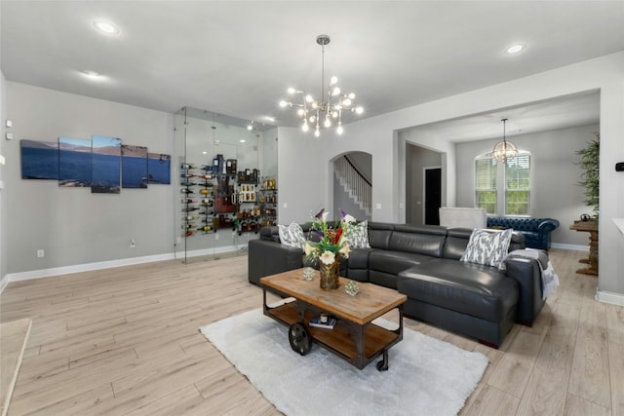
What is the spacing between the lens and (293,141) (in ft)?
23.3

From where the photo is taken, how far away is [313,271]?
2.81 metres

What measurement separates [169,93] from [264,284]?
381cm

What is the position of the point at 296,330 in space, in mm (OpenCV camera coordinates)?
(-128, 1040, 2398)

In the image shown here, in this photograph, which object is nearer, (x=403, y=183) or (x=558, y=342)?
(x=558, y=342)

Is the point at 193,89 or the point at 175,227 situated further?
the point at 175,227

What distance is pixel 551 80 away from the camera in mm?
3865

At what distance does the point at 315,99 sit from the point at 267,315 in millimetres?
3649

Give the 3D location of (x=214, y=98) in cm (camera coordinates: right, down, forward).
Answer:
(-171, -192, 499)

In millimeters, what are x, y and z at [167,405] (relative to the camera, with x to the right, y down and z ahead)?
(-933, 1275, 1826)

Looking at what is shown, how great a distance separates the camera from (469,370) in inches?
84.2

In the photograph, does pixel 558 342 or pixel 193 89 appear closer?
pixel 558 342

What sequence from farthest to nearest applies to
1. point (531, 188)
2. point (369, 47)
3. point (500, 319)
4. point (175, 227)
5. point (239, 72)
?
point (531, 188)
point (175, 227)
point (239, 72)
point (369, 47)
point (500, 319)

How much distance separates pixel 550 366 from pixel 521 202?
7.03 metres

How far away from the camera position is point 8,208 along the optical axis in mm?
4344

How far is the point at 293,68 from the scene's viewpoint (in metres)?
3.77

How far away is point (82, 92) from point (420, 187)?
9049 mm

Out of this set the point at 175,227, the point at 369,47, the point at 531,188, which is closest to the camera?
the point at 369,47

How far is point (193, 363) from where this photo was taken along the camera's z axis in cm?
228

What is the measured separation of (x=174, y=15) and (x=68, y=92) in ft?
11.4

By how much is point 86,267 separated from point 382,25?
19.4ft

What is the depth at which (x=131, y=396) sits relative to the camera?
1922 millimetres

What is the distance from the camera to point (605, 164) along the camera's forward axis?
139 inches
